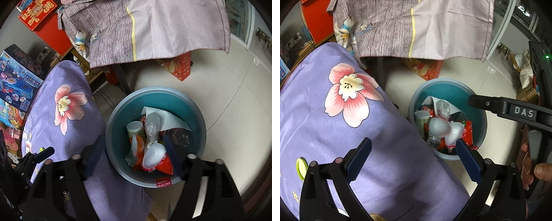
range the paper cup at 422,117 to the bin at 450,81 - 14.1 centimeters
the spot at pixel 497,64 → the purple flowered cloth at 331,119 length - 194.6 centimeters
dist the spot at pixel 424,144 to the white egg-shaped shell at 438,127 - 8.9 centimeters
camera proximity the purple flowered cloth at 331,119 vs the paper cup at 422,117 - The purple flowered cloth
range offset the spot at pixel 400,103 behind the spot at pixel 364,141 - 65.6 centimeters
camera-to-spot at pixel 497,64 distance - 113.4 centimeters
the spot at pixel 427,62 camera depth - 67.3 centimeters
